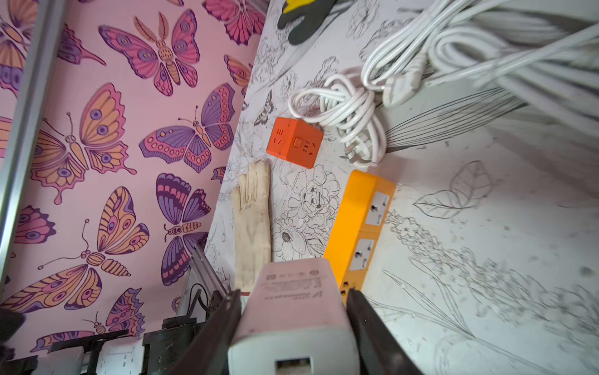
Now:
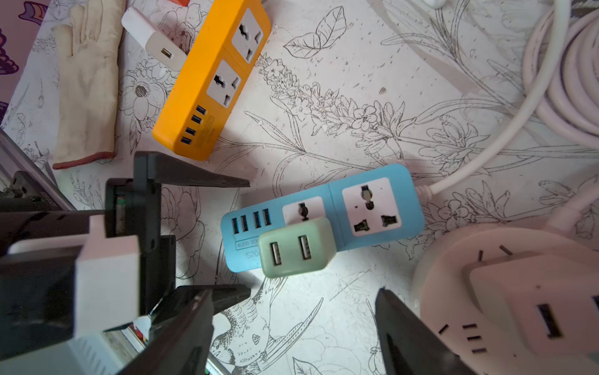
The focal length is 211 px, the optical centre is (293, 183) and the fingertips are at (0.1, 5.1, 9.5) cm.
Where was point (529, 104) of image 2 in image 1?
out of view
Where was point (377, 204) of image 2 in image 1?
out of view
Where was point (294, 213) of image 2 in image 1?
out of view
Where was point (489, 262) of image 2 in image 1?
out of view
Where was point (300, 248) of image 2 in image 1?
out of view
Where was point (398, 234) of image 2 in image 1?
out of view
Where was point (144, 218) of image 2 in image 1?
out of view
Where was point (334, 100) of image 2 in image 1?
[501, 274]
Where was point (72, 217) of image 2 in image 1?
out of view
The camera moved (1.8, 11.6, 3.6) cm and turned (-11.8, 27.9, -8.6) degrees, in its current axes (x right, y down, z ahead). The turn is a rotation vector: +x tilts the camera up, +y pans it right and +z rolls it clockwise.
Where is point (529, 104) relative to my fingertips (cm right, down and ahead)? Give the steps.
In image 1: out of view, so can't triangulate
Depth by eye ≈ 14.4 cm
Right of the camera ≈ 16.2 cm
Down from the camera ≈ -5.0 cm
Offset = (right, down, depth) − fingertips = (16.2, -5.0, 14.4) − (0.1, 5.1, 9.5) = (16.1, -10.1, 4.9) cm
Between the fingers? no
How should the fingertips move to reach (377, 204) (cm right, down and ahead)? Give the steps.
In image 1: out of view, so can't triangulate
Depth by eye ≈ 15.2 cm
Right of the camera = (x − centre x) × depth ÷ focal length = (377 − 293) × 15.2 ÷ 211 = 6.1 cm
Down from the camera = (y − centre y) × depth ÷ focal length = (204 − 183) × 15.2 ÷ 211 = 1.5 cm
Offset = (right, down, depth) − fingertips = (6.1, 1.5, 15.2) − (0.1, 5.1, 9.5) = (6.0, -3.6, 5.7) cm
Between the fingers? no
